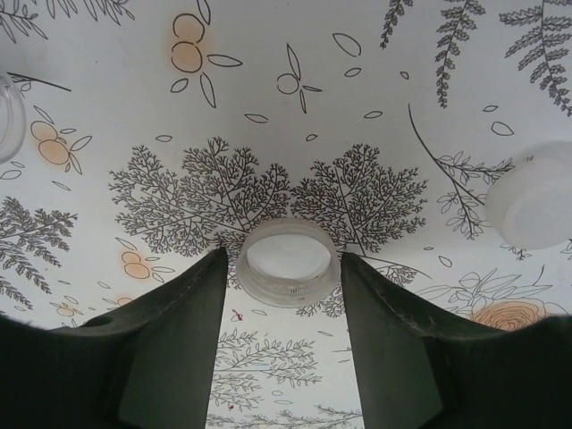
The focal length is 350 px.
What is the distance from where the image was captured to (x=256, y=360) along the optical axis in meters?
0.195

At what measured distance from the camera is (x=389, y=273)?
0.155 meters

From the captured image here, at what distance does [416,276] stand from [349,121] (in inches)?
3.13

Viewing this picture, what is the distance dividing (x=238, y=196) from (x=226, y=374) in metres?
0.123

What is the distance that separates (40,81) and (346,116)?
0.098 m

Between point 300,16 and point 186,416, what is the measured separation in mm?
113

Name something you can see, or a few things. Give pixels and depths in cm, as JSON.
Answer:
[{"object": "pale cap", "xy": [288, 262], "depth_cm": 14.9}]

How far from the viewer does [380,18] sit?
9.9 cm

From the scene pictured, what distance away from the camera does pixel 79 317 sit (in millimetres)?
177

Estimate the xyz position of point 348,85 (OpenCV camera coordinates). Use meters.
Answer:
(0.019, -0.040, 0.110)

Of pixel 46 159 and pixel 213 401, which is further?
pixel 213 401

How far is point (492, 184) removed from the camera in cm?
12.9

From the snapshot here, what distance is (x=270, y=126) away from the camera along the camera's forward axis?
11.8 cm

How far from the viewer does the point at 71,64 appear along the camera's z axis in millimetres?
108

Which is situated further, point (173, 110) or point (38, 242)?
point (38, 242)

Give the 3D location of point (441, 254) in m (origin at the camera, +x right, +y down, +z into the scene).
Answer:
(0.065, 0.017, 0.148)

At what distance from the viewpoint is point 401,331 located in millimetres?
70
